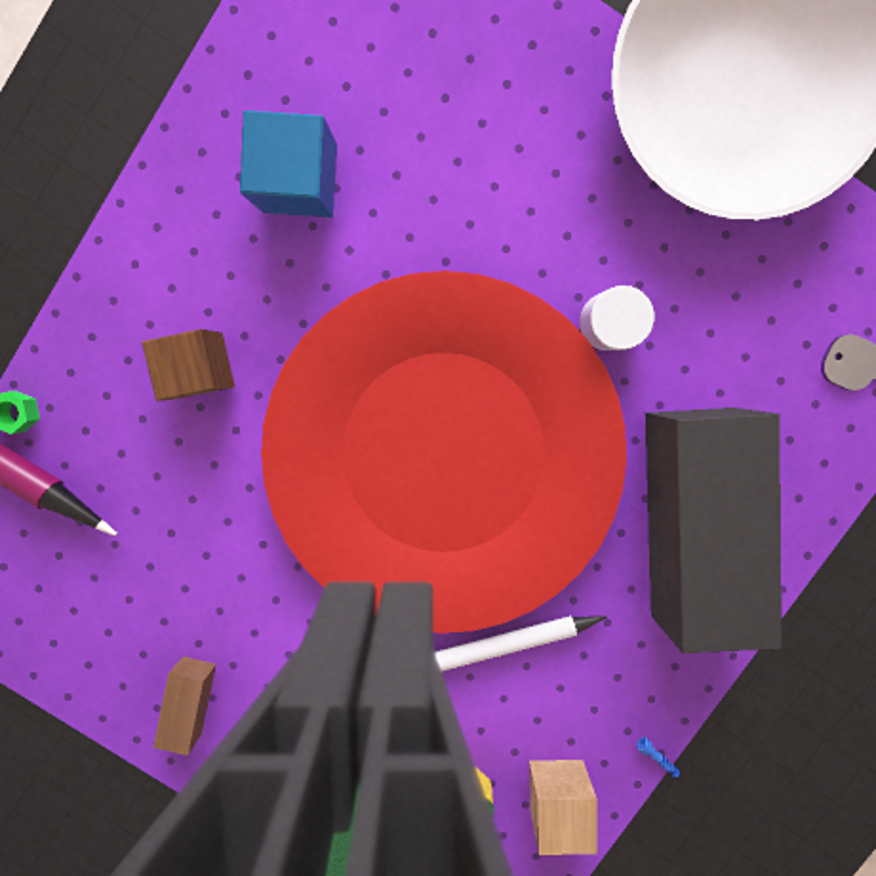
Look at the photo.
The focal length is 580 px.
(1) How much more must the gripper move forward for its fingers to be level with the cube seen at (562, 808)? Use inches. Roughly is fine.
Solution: 7
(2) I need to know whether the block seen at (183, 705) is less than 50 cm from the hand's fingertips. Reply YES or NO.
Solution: YES.
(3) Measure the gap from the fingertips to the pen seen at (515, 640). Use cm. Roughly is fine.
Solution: 23
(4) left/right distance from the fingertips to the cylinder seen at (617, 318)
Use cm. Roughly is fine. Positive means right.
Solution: +10
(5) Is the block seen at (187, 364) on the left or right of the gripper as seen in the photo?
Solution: left
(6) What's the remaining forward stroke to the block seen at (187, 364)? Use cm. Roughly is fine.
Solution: 19
